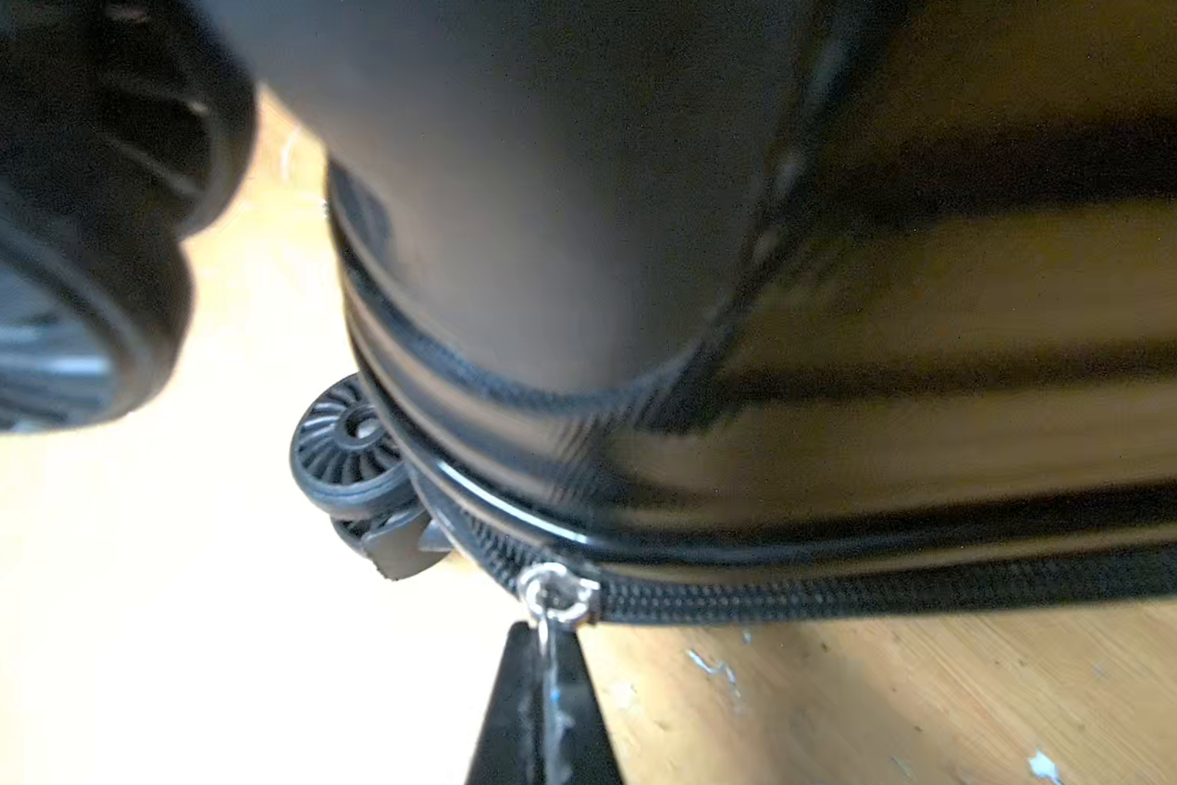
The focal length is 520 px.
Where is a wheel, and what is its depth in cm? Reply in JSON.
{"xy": [349, 469], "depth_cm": 15.0}
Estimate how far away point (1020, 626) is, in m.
0.16
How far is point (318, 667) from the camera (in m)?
0.18
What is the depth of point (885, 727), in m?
0.15
